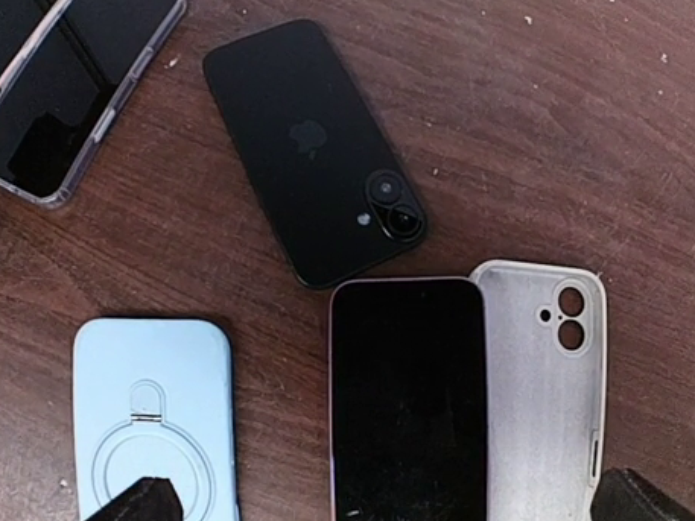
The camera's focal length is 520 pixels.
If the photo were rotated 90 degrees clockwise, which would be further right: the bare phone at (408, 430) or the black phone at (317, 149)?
The black phone

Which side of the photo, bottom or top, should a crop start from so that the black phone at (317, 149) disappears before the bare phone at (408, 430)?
Top

